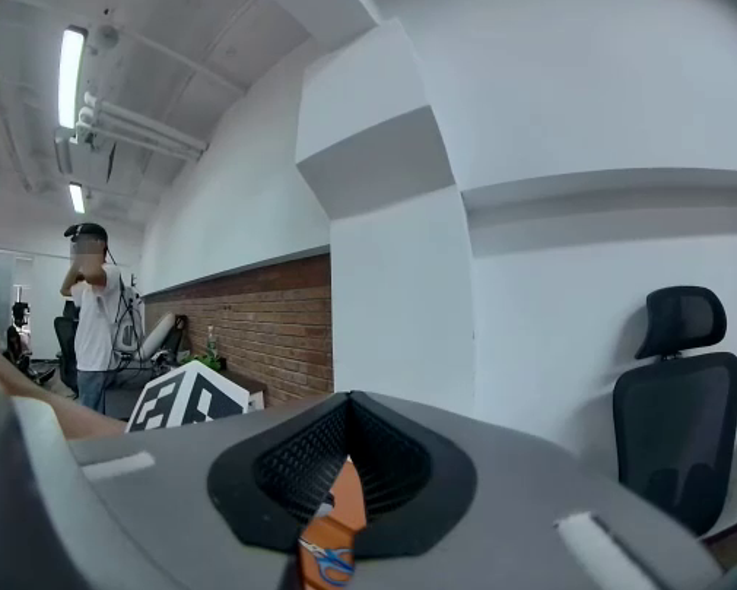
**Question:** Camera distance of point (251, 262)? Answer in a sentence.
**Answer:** It's 1.001 m away.

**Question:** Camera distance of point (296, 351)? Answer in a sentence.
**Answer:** It's about 1.020 m away.

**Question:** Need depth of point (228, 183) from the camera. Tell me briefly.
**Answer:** Roughly 1.222 m from the viewpoint.

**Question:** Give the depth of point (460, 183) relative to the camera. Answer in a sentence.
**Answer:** That's 0.510 m.

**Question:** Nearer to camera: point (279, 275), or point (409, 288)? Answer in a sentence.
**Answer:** Point (409, 288) is the nearer one.

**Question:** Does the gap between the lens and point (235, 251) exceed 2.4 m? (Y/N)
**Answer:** N

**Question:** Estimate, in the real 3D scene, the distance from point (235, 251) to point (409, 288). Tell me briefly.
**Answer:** 1.022 m or so.

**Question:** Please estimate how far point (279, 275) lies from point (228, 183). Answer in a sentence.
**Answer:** It comes to 0.821 m.

